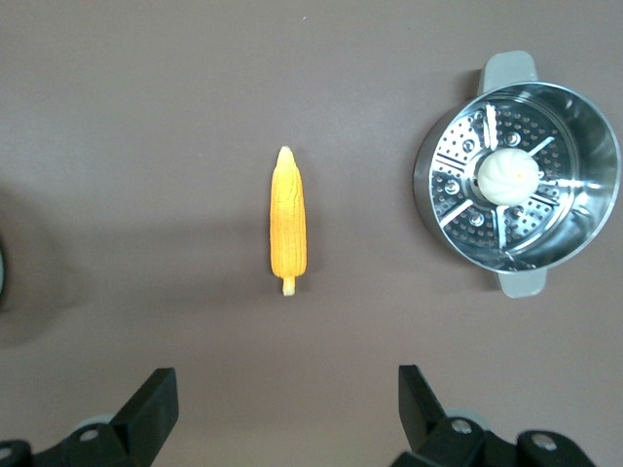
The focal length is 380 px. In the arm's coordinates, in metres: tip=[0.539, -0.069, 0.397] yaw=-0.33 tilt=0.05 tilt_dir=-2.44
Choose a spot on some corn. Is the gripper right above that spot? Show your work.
Corn: at (288, 237)
Going straight down, the gripper lands at: (310, 232)
Offset right in the image ≈ -0.029 m
Offset up in the image ≈ -0.001 m
Image right, in the arm's axes = (cos(yaw), sin(yaw)) = (cos(-0.33), sin(-0.33)) = (0.946, -0.324)
Image up, in the arm's axes = (-sin(yaw), cos(yaw)) = (0.324, 0.946)
Move = offset right × image right + offset up × image up = -0.029 × (0.946, -0.324) + (-0.001) × (0.324, 0.946) = (-0.028, 0.008) m
Target = tip + move = (0.539, -0.069) + (-0.028, 0.008) = (0.511, -0.061) m
Length of the move = √((-0.028)² + 0.008²) = 0.029 m
Lined up (within 0.02 m)? 0.029 ≥ 0.02, so no
